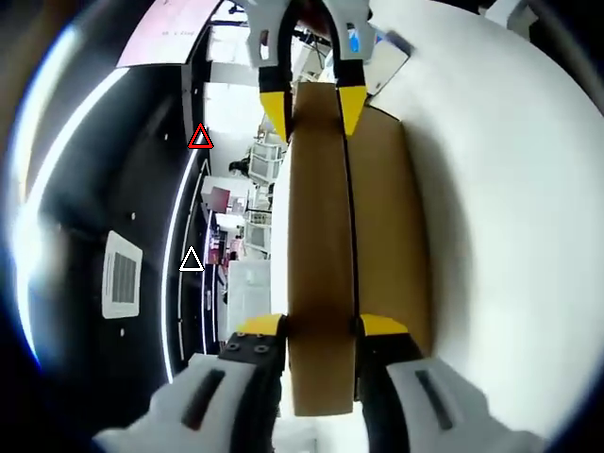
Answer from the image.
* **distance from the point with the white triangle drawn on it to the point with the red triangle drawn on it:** 11.0 feet
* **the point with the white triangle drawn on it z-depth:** 15.4 feet
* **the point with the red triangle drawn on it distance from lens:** 13.8 feet
